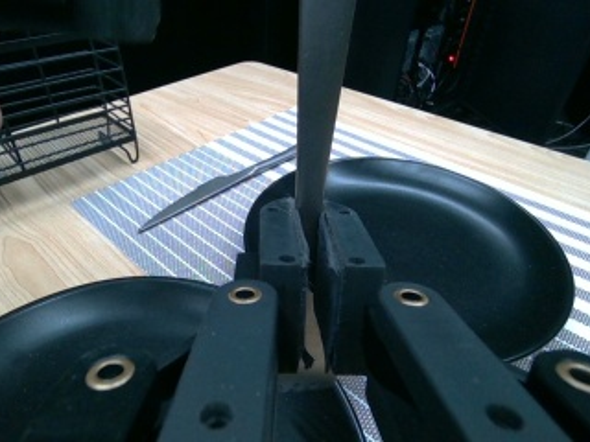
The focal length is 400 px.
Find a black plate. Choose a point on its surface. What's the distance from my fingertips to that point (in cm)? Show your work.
Where the fingertips would meet: at (303, 244), depth ≈ 11.2 cm
Black plate: at (463, 244), depth ≈ 29.3 cm
Ahead = object depth - fingertip depth = 29.3 - 11.2 = 18.1 cm
Right of the fingertips ≈ 13.2 cm
Down from the fingertips ≈ 1.0 cm
Straight-line distance = √(ahead² + right² + down²) = √(18.1² + 13.2² + 1.0²) = 22.4 cm
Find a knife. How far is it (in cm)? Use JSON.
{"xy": [222, 183], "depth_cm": 37.1}
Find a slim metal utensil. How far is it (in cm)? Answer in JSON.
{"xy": [319, 80], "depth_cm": 7.3}
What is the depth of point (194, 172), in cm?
39.1
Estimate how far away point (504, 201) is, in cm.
30.3
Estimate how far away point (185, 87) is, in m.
0.575
